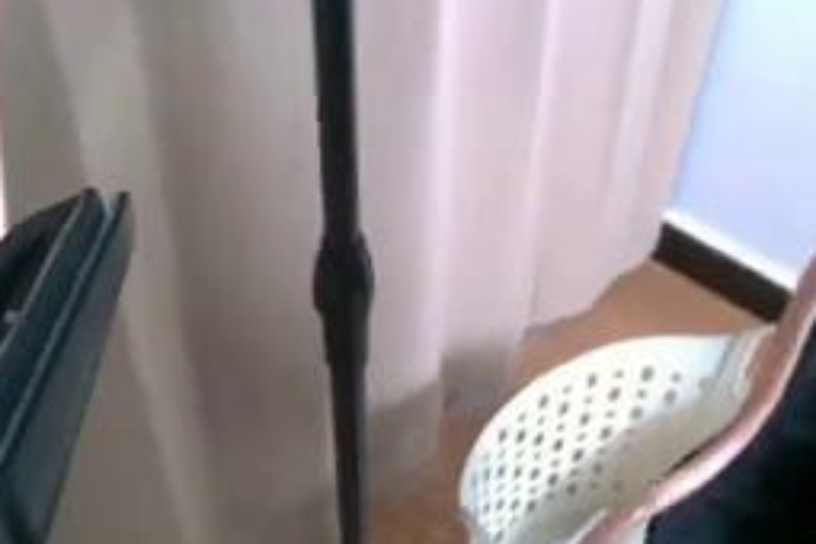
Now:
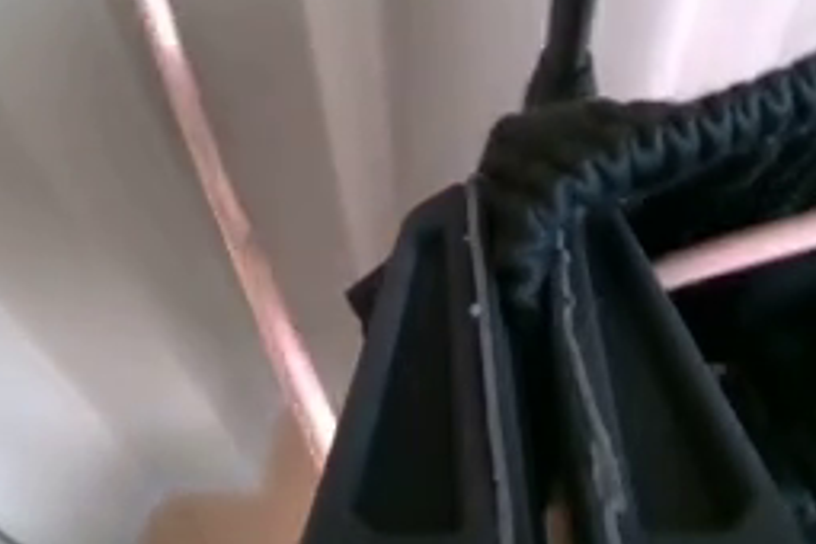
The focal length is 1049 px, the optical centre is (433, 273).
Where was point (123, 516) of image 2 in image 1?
out of view
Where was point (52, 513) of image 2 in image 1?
out of view
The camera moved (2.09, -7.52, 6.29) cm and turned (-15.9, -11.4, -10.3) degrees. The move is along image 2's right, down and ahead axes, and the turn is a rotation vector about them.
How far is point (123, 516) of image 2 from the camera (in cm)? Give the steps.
In image 1: out of view, so can't triangulate
Estimated depth: about 124.2 cm
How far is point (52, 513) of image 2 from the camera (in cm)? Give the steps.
In image 1: out of view, so can't triangulate
Estimated depth: about 110.5 cm
